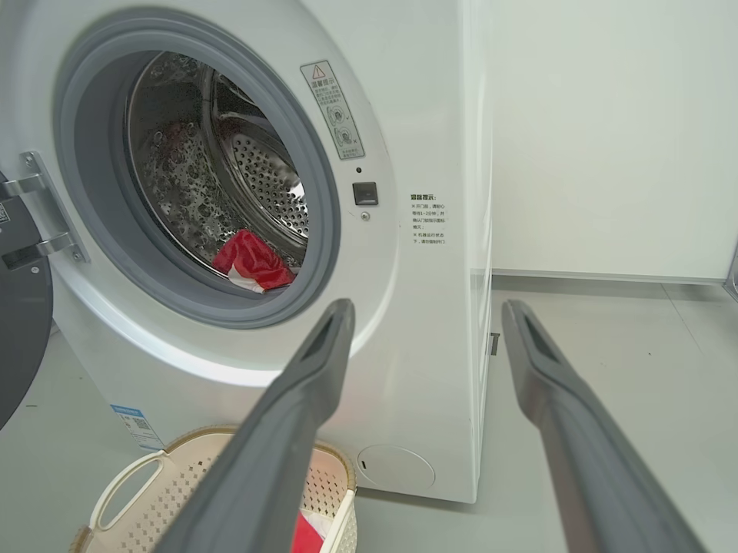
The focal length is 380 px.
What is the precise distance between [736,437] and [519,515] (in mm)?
391

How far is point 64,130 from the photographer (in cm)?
40.1

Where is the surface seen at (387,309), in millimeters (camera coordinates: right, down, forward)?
(18, 32, 366)

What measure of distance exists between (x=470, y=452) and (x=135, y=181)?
0.53 m

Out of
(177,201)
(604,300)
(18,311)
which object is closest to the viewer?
(18,311)

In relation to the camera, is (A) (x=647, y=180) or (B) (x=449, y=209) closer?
(B) (x=449, y=209)

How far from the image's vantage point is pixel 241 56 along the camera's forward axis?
0.30 m

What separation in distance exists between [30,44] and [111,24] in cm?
10.3

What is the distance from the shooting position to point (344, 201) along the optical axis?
13.53 inches

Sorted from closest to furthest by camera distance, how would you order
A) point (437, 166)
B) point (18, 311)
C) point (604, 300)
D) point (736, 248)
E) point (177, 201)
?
point (437, 166), point (18, 311), point (177, 201), point (736, 248), point (604, 300)

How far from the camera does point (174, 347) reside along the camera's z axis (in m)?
0.52

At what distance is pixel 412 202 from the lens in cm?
30.4

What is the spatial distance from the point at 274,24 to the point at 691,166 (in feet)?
2.71

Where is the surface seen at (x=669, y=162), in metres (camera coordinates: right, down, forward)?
(0.612, -0.234, 0.697)

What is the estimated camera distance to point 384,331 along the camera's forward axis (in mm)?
380

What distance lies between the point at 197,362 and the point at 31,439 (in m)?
0.55

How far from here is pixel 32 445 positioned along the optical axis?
29.97 inches

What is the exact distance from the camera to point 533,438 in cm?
59.4

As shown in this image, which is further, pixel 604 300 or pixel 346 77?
pixel 604 300

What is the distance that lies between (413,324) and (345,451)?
23.7cm

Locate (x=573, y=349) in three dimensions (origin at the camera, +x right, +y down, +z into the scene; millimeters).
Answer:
(436, 157, 767)

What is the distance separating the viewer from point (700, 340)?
72.5 centimetres

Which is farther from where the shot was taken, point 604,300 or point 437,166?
point 604,300
